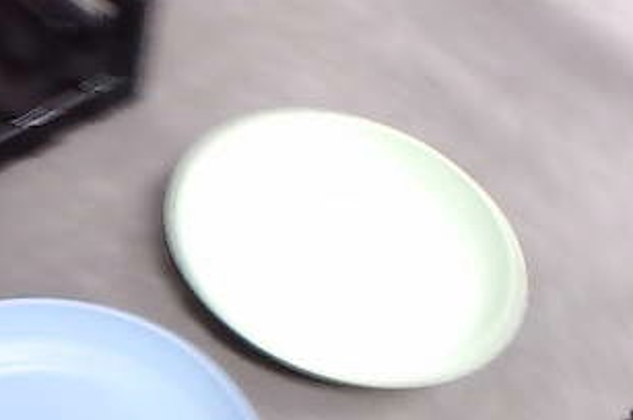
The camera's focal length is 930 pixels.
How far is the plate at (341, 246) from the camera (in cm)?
52.9
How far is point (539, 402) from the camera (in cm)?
50.3
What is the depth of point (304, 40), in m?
0.672
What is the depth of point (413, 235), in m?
0.562
